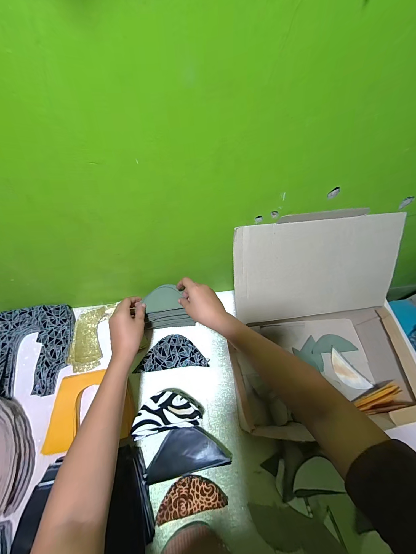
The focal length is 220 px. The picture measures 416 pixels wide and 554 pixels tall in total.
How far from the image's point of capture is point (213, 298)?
413 millimetres

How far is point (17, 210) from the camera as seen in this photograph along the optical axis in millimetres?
288

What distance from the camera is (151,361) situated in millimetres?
477

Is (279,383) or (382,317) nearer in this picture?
(279,383)

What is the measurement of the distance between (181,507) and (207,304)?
340 millimetres

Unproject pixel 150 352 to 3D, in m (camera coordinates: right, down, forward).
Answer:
(-0.127, 0.169, 0.488)

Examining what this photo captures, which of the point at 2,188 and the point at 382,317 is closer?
the point at 2,188

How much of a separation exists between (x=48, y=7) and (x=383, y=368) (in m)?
0.688

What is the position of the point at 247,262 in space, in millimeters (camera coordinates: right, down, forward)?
(72, -26, 397)

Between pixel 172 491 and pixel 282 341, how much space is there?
0.353 meters

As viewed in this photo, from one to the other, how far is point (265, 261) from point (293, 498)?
42.3 cm

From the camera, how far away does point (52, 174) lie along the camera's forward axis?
257 millimetres

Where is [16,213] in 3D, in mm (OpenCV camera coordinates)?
(-255, -84, 291)

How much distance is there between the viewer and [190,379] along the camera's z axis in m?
0.488

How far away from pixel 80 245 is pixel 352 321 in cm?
61.8

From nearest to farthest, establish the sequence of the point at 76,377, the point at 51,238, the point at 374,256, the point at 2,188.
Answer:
the point at 2,188
the point at 51,238
the point at 374,256
the point at 76,377

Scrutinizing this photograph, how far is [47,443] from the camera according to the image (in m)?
0.401

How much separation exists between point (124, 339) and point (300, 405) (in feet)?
0.960

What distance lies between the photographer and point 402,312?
27.96 inches

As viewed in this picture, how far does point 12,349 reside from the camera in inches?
19.03

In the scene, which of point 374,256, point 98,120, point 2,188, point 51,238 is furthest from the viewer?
point 374,256

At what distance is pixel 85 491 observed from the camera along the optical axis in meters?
0.250

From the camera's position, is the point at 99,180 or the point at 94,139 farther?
the point at 99,180
